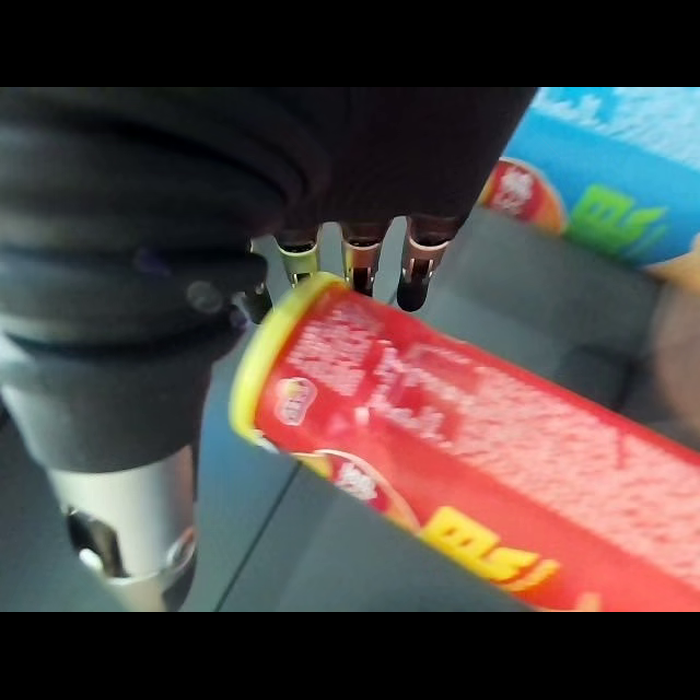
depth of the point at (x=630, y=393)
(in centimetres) 28.6cm
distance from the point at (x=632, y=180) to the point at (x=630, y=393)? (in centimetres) 21.2cm
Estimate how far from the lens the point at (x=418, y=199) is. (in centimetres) 7.6cm
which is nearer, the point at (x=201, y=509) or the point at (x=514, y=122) The point at (x=514, y=122)
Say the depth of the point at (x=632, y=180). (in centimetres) 14.4cm
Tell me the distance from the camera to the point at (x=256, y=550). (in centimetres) 28.5cm
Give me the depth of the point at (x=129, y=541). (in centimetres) 6.3cm
